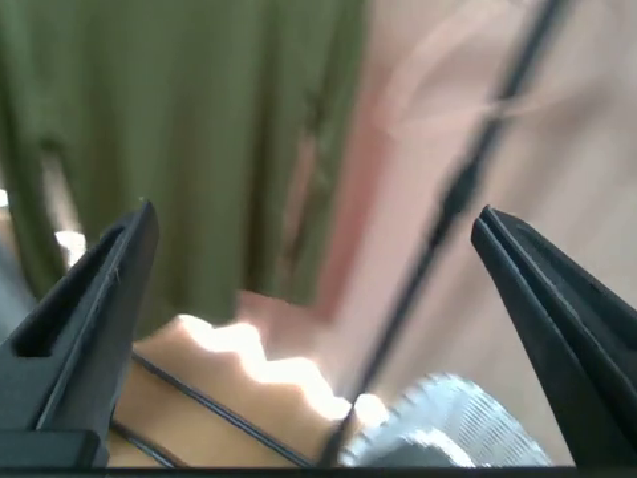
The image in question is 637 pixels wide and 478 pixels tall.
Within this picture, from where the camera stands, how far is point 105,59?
0.484m

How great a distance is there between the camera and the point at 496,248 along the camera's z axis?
144 millimetres

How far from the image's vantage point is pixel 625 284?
705 millimetres

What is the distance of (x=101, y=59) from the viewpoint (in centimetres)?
48.2

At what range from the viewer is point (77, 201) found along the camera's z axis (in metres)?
0.563

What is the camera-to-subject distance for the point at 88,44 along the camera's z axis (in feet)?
1.534

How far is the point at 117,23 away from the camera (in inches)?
18.22
